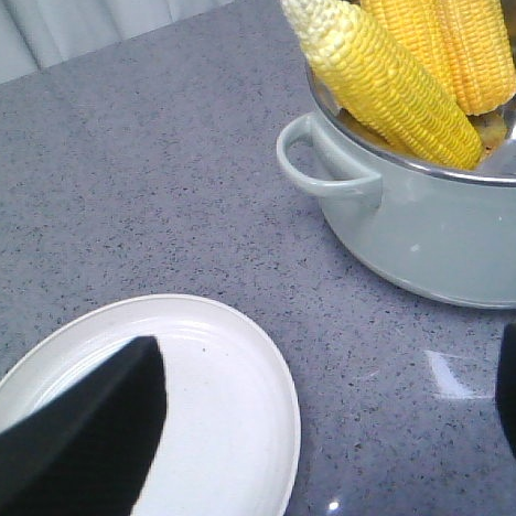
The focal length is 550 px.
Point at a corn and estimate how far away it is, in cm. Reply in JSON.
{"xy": [373, 75], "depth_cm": 28.7}
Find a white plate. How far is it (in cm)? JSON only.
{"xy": [226, 458], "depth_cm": 31.9}
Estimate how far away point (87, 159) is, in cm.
51.2
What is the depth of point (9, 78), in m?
0.608
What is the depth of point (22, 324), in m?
0.398
